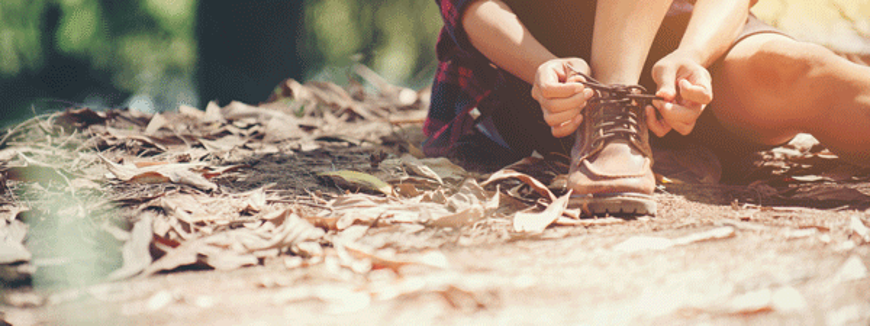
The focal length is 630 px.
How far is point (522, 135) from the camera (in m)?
0.963
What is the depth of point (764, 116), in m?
0.819
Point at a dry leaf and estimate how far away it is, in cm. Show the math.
Position in the image: (672, 242)
Opposite edges: (614, 248), (734, 232)
Apparent size = sqrt((734 - 614)**2 + (248 - 232)**2) = 121 px
Real size ~ 11.4 cm
Depth = focal length * real size / apparent size = 630 * 11.4 / 121 = 59.4 cm
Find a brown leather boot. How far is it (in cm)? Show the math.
Position in the image: (614, 154)
Opposite edges: (611, 213), (615, 86)
Apparent size = sqrt((615 - 611)**2 + (213 - 86)**2) = 127 px
Real size ~ 14.9 cm
Depth = focal length * real size / apparent size = 630 * 14.9 / 127 = 73.9 cm
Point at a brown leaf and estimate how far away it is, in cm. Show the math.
Position in the image: (160, 174)
Opposite edges: (97, 155), (216, 186)
Apparent size = sqrt((216 - 97)**2 + (186 - 155)**2) = 123 px
Real size ~ 15.6 cm
Depth = focal length * real size / apparent size = 630 * 15.6 / 123 = 79.9 cm
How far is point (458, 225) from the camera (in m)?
0.666
